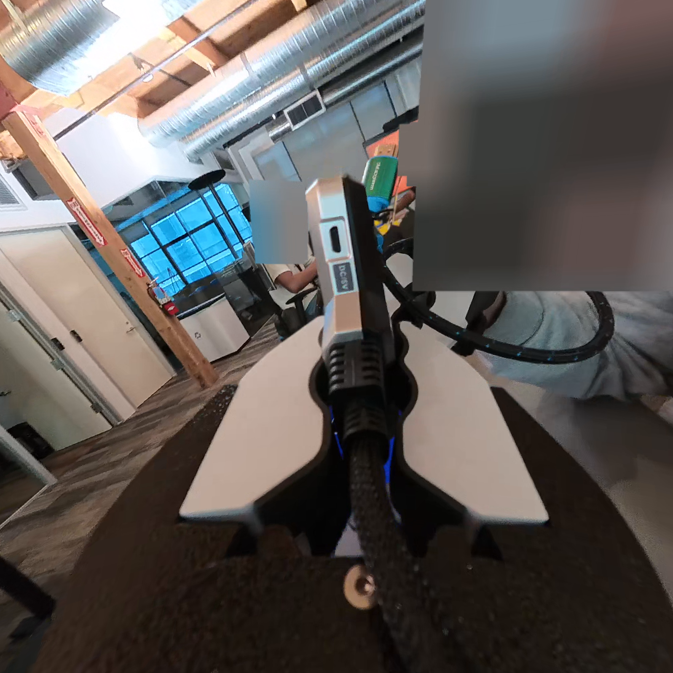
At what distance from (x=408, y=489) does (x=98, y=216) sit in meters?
4.264

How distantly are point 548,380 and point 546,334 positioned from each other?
0.063m

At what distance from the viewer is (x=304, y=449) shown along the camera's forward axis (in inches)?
2.94

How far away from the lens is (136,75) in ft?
14.086

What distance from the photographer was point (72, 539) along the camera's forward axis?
2.251 m

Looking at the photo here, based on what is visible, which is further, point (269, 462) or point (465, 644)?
point (269, 462)

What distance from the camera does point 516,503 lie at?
0.200ft

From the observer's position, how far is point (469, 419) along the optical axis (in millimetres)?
80

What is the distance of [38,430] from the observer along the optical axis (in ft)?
14.464

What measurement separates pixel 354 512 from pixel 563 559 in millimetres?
36

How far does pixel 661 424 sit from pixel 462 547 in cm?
41.2

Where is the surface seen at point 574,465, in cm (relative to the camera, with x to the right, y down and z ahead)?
(5.1, 2.8, 6.7)

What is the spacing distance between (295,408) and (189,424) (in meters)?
0.026

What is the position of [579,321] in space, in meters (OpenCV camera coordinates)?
(0.244, -0.014, 0.322)

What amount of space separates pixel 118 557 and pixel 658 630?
0.083m

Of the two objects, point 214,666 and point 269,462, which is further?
point 269,462

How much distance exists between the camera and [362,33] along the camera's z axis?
4436mm

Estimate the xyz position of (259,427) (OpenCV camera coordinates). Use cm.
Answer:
(-1.8, 2.2, 8.1)

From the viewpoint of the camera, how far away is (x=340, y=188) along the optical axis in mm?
101

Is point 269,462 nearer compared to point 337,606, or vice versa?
point 337,606

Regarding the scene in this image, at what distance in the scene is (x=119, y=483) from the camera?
105.68 inches
